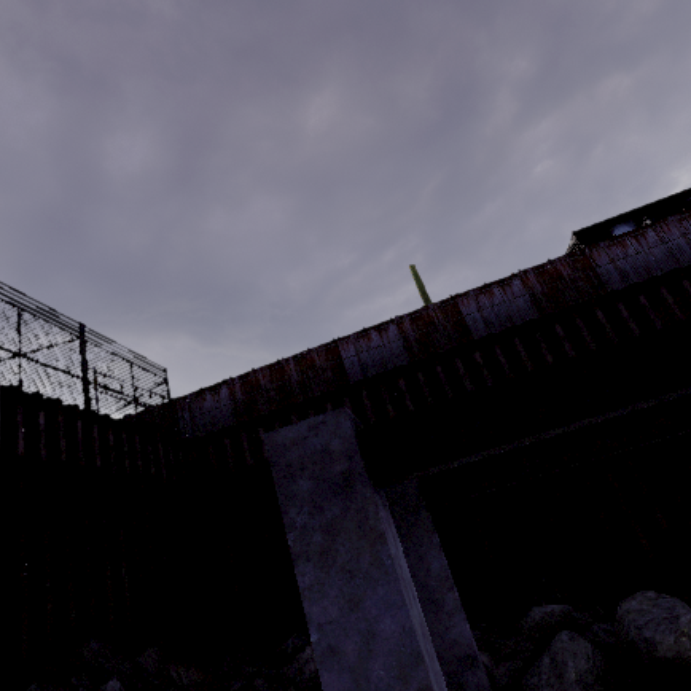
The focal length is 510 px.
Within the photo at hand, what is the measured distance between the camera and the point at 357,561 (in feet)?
10.3

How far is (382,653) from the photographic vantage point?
2971mm

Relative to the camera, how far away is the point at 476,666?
7.17m

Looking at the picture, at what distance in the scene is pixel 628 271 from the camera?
15.6 m

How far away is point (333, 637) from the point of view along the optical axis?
120 inches

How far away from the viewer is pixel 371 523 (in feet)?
10.5

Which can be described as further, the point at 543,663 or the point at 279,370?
the point at 279,370

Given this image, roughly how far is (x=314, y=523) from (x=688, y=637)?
6937mm

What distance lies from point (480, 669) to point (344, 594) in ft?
17.2

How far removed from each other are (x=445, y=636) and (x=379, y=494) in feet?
16.2

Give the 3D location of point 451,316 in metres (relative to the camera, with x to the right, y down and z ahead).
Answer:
(3.25, -0.93, 16.26)

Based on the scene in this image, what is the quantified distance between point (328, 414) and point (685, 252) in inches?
621

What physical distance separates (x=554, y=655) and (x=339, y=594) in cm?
622

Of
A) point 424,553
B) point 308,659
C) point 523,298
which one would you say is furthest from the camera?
point 523,298

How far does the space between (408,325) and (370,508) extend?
44.1 ft

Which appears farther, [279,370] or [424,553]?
[279,370]

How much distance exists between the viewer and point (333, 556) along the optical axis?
3.18 m

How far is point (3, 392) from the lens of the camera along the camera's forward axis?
8.24 m

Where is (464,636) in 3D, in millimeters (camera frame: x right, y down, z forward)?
(1584, 3958, 7306)

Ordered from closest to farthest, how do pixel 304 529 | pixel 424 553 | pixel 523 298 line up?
pixel 304 529, pixel 424 553, pixel 523 298

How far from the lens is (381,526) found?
318 cm

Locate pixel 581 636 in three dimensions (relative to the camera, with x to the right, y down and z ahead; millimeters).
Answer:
(3664, 4550, 8583)

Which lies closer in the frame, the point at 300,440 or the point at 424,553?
the point at 300,440
